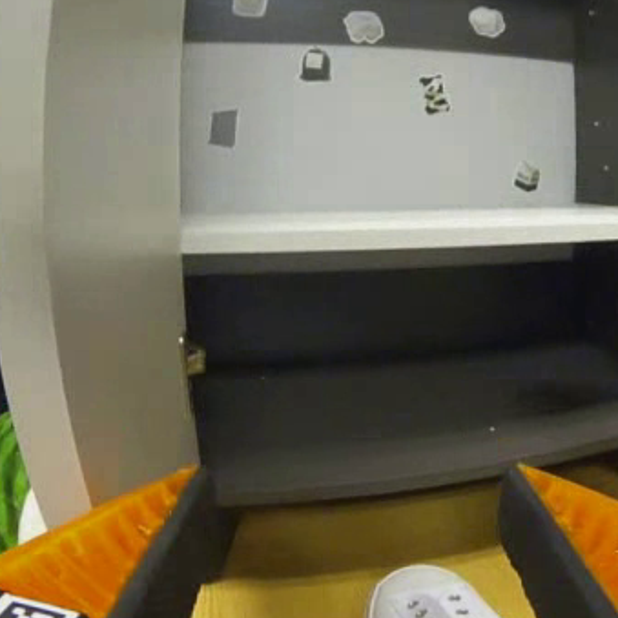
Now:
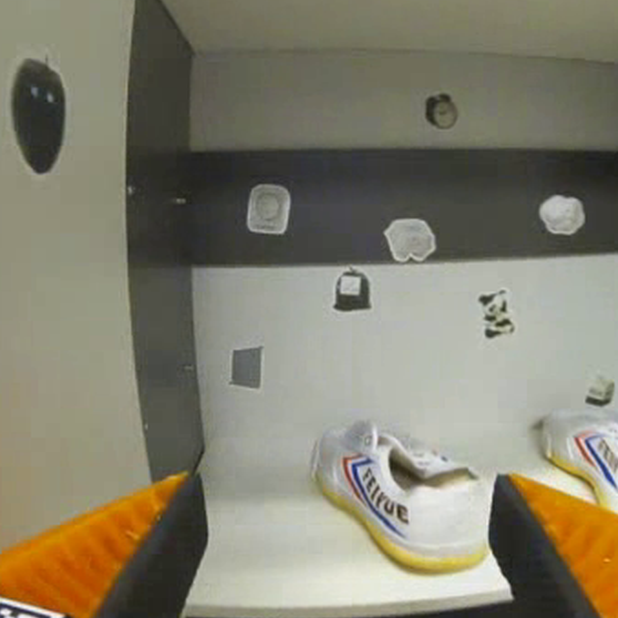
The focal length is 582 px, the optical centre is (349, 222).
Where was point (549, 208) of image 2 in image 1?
[476, 15]
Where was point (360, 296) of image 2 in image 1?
[322, 69]
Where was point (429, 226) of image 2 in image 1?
[379, 18]
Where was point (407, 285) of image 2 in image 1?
[361, 64]
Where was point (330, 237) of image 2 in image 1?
[299, 23]
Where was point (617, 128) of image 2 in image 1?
out of view
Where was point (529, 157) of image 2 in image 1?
out of view
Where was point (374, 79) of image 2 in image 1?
out of view
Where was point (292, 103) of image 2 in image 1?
out of view
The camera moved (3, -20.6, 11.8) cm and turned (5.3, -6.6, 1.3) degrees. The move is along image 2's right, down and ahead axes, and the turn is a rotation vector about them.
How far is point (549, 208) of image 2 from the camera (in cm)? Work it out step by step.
Match in image 1: (476, 15)
Lens distortion: too large to triangulate
Depth by eye ≈ 52.8 cm
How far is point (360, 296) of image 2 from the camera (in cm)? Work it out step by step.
Match in image 1: (322, 69)
Lens distortion: too large to triangulate
Depth by eye ≈ 51.9 cm
